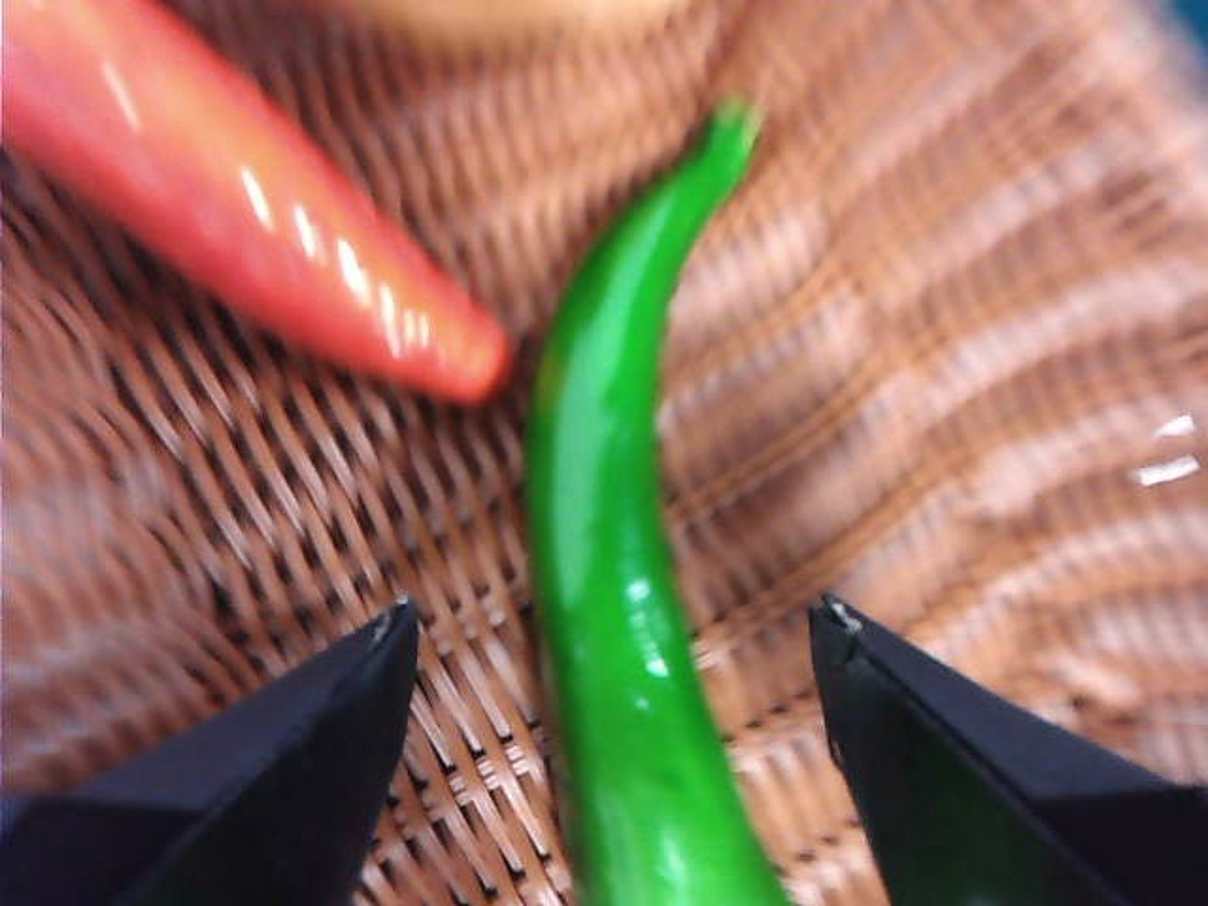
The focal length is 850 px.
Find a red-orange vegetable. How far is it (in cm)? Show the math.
Position in the image: (248, 210)
Edges: (190, 279), (297, 126)
Apparent size = √((297 - 190)² + (279 - 126)²) = 187 px
Actual size ≈ 3.1 cm
Depth = focal length · actual size / apparent size = 850 · 3.1 / 187 = 14.1 cm
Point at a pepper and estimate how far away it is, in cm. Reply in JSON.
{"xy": [614, 569], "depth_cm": 14.3}
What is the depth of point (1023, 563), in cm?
15.9
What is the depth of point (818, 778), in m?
0.159
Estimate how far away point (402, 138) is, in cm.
16.6
